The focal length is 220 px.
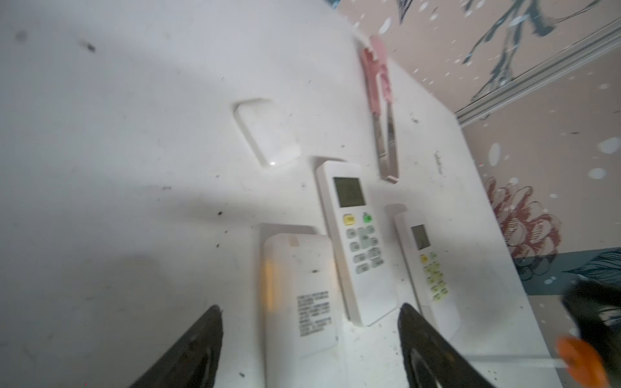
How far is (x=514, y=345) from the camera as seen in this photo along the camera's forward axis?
1.210ft

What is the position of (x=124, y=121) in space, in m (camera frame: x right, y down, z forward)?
(-0.105, -0.036, 0.123)

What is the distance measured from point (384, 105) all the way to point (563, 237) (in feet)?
1.97

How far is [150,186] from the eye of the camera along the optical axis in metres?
0.12

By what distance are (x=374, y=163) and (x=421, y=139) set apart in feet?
0.67

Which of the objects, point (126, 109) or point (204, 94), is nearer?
point (126, 109)

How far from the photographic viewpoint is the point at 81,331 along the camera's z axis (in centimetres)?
8.9

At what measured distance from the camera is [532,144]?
592 mm

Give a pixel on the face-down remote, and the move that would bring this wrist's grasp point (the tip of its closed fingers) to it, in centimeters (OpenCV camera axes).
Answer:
(299, 285), offset (-0.5, 0.5, 4.3)

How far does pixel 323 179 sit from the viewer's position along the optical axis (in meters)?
0.19

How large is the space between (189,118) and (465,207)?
20.10 inches

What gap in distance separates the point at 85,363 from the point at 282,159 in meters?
0.14

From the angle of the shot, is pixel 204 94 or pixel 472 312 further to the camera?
pixel 472 312

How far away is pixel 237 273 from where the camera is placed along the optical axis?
134 mm

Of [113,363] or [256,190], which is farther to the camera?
[256,190]

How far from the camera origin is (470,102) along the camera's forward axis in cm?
69.0

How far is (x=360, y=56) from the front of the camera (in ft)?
1.21

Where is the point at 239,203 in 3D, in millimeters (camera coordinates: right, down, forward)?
(-48, 9, 149)
